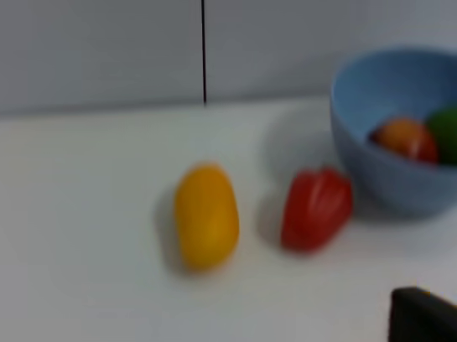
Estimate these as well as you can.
Input: From this vantage point, how far off is the mango at pixel (206, 216)?
Output: Around 0.424m
Input: From this vantage point, how far off is the bowl at pixel (390, 177)?
Output: Around 0.420m
Input: Can the hand, opened 0.1m, get around the mango at pixel (206, 216)?
Output: Yes
